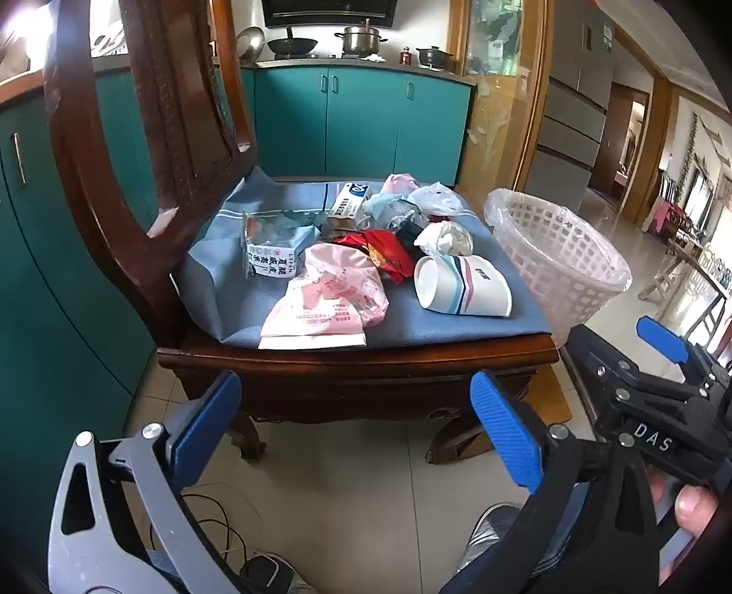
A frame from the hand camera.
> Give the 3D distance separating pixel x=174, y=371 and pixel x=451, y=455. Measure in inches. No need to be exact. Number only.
21
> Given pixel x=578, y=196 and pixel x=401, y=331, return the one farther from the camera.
pixel x=578, y=196
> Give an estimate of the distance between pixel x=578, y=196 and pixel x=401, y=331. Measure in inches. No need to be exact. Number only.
86
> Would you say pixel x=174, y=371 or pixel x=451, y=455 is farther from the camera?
pixel x=451, y=455
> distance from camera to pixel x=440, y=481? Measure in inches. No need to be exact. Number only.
19
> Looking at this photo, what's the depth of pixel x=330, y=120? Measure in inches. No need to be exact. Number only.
55
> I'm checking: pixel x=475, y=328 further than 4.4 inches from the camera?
Yes
